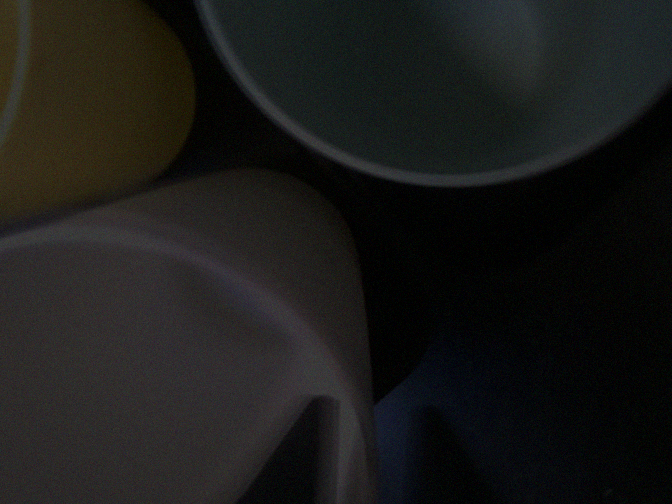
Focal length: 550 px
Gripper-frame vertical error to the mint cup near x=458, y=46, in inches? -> Up 1.8 inches
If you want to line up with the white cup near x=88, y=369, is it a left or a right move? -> Left
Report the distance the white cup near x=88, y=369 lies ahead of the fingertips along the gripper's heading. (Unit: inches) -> 0.5 inches
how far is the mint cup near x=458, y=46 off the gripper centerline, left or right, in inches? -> Right 0.9 inches
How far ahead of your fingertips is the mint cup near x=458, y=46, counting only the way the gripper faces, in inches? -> 3.8 inches
